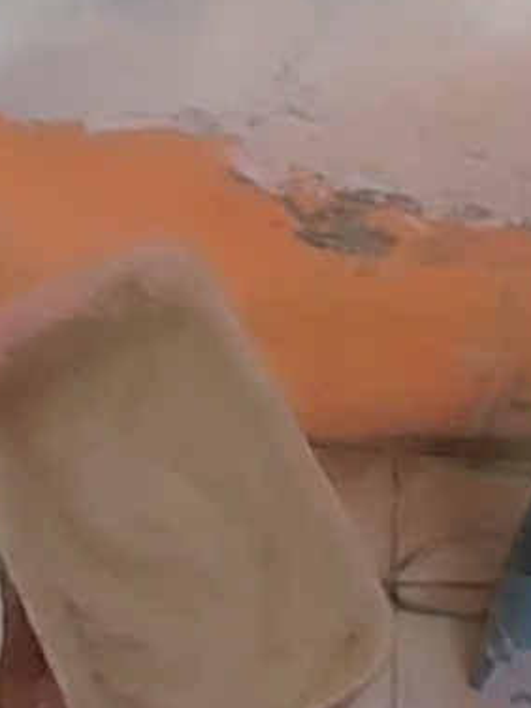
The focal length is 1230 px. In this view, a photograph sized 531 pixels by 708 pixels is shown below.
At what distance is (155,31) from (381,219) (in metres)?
0.290

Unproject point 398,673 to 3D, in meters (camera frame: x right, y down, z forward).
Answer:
(0.154, 0.364, 1.459)

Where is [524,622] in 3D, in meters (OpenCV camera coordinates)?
(0.297, 0.305, 1.441)

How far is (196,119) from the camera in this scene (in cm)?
73.0

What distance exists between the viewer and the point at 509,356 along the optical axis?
4.428 feet

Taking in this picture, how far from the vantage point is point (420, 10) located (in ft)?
1.987

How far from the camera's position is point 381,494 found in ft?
5.015

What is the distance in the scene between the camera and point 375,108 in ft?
2.362

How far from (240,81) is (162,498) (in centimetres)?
27.6

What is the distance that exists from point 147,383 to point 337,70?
0.237 meters

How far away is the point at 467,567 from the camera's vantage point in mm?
1480

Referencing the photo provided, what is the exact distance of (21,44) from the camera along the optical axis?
25.75 inches

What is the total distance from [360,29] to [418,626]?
0.971 m

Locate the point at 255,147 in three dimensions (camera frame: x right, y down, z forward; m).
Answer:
(-0.007, -0.130, 0.770)

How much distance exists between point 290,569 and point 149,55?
313mm

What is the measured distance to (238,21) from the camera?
0.624 meters

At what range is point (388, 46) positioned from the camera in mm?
644

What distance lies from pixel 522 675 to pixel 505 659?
0.024 metres
